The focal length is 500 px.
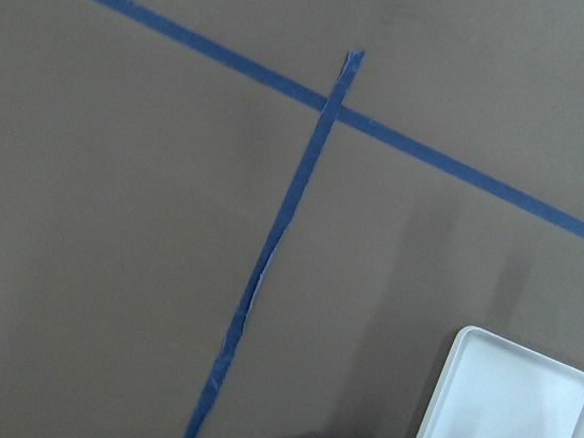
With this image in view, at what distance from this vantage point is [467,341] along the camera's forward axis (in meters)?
0.320

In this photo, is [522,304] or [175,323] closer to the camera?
[175,323]

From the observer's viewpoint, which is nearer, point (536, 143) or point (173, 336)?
point (173, 336)

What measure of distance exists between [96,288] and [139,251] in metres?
0.033

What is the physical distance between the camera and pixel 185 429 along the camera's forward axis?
0.996 ft

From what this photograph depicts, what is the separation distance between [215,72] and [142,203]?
3.61 inches

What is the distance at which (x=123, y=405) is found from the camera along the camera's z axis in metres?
0.301

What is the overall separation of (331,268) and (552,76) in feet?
0.645

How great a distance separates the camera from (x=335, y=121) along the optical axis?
0.316 meters

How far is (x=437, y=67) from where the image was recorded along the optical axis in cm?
32.3

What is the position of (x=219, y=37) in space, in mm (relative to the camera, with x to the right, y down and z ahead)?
(-45, -112, 311)

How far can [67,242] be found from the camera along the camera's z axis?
0.301 metres

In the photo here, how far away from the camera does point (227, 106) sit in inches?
12.21

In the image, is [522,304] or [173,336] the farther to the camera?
[522,304]

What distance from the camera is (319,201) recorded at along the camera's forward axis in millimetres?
315

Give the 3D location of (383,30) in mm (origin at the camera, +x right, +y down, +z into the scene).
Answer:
(59, -121, 320)

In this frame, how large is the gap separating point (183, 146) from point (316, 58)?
10.0 cm

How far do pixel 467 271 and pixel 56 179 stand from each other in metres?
0.261

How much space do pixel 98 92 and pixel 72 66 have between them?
2.2 cm

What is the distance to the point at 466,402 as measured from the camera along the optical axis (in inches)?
12.55

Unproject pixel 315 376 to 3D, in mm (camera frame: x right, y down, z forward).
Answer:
(15, 99, 312)
